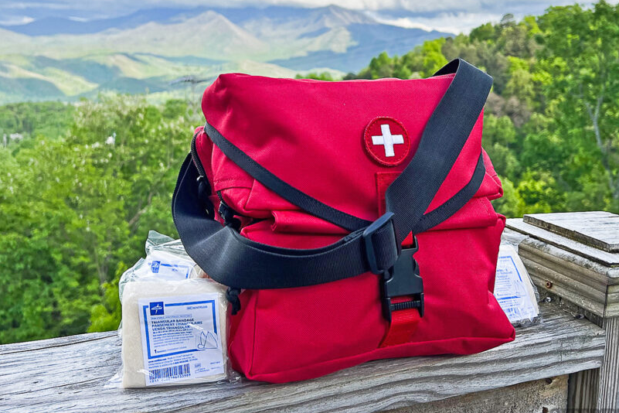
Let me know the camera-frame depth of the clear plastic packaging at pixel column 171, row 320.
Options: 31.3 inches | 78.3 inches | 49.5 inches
31.3 inches
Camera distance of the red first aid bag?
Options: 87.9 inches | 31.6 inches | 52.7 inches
31.6 inches
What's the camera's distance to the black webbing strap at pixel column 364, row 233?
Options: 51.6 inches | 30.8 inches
30.8 inches
